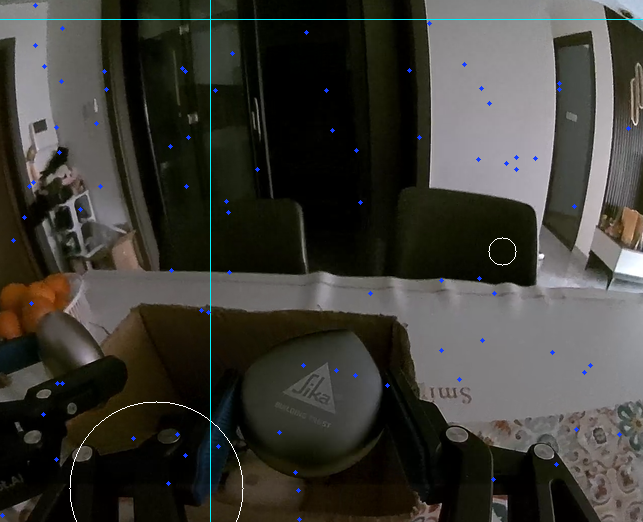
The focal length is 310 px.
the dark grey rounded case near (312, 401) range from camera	9.1 centimeters.
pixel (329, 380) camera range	9.6 centimeters.
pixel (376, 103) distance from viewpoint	127.6 centimeters.
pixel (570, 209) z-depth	226.8 centimeters.
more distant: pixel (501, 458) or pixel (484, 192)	Pixel (484, 192).
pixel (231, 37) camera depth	112.7 centimeters.
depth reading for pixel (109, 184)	144.1 centimeters.
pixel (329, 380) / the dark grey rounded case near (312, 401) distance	0.9 centimeters.
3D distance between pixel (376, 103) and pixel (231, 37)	74.8 centimeters.
